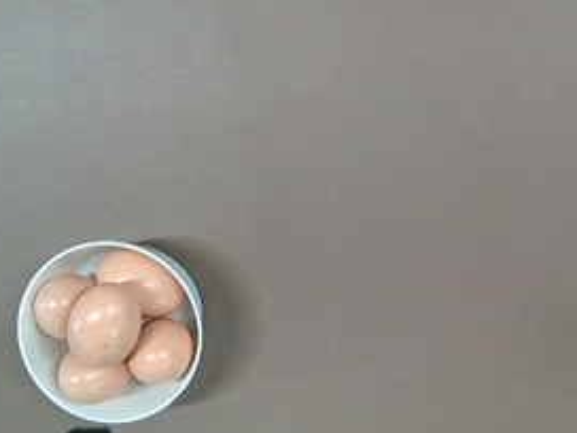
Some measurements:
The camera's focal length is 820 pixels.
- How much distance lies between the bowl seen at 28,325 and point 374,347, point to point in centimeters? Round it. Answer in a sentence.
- I'd say 23 cm.
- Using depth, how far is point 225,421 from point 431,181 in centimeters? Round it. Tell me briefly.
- Around 22 cm.
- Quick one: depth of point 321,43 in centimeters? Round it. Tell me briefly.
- 55 cm or so.
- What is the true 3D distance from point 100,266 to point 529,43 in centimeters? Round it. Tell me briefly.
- Approximately 32 cm.
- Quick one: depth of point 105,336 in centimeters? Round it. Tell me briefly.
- Looks like 52 cm.
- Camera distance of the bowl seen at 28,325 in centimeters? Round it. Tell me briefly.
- About 56 cm.
